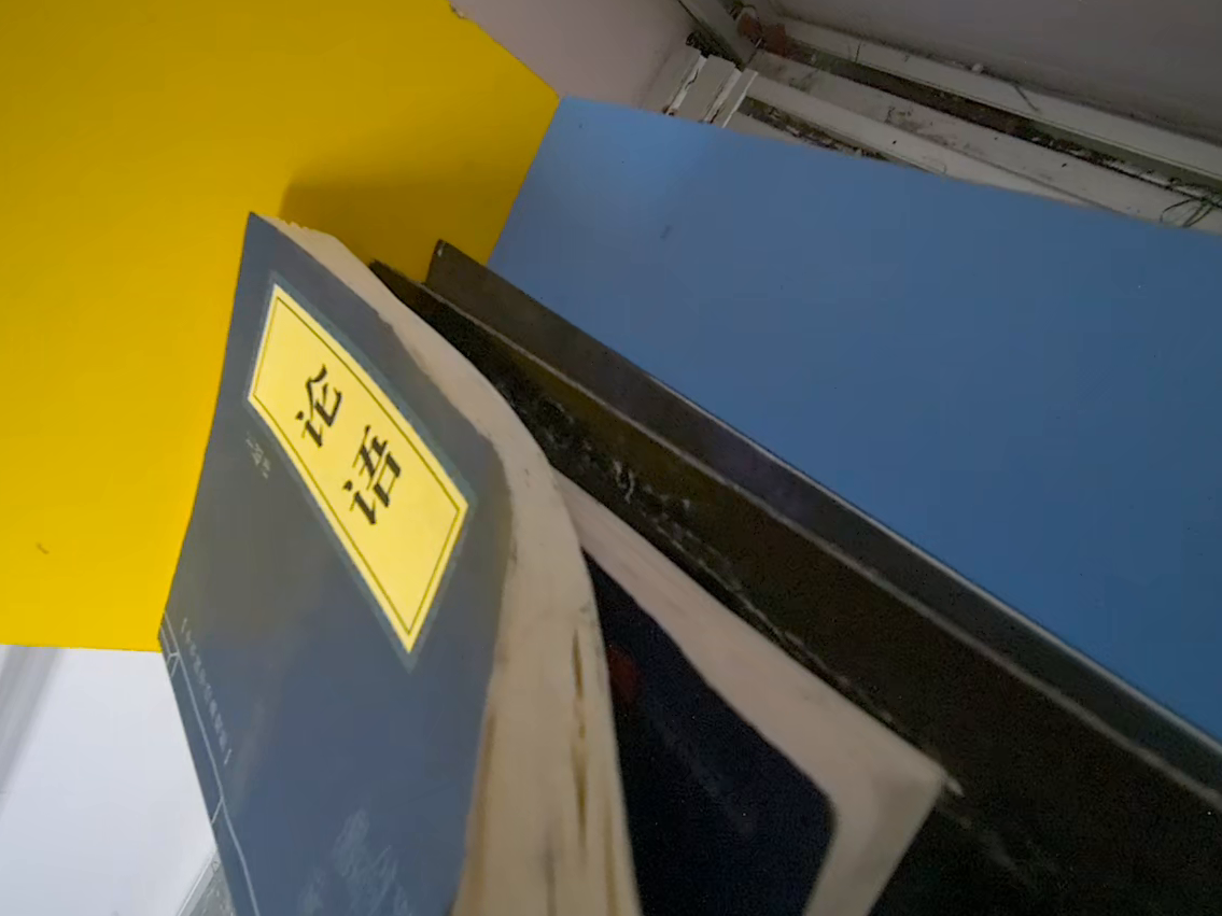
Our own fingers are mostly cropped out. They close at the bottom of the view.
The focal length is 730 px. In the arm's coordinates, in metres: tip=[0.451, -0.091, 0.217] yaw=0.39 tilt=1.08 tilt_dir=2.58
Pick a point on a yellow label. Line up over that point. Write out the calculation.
Yellow label: at (387, 493)
Where the gripper would land: (792, 839)
Offset right in the image: about -0.027 m
Offset up in the image: about 0.054 m
Image right, in the arm's axes = (cos(yaw), sin(yaw)) = (cos(0.39), sin(0.39)) = (0.925, 0.380)
Image up, in the arm's axes = (-sin(yaw), cos(yaw)) = (-0.380, 0.925)
Move = offset right * image right + offset up * image up = -0.027 * (0.925, 0.380) + 0.054 * (-0.380, 0.925) = (-0.045, 0.040) m
New position = tip + move = (0.451, -0.091) + (-0.045, 0.040) = (0.406, -0.051) m
Distance to move = sqrt((-0.045)^2 + 0.040^2) = 0.060 m
Lined up before moving (within 0.02 m)? 0.060 >= 0.02, so no
